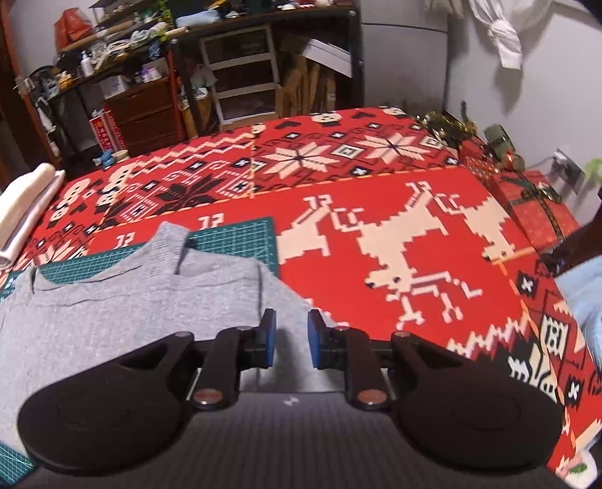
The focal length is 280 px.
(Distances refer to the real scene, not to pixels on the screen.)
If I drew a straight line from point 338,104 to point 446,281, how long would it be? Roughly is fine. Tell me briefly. Around 1658 mm.
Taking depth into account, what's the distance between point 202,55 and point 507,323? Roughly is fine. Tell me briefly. Straight line: 2011 mm.
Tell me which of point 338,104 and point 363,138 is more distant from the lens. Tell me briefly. Point 338,104 is the more distant one.
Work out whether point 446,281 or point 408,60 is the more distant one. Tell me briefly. Point 408,60 is farther.
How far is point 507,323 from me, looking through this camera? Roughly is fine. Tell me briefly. Looks like 169 mm.
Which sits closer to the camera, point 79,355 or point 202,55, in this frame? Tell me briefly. Point 79,355 is in front.
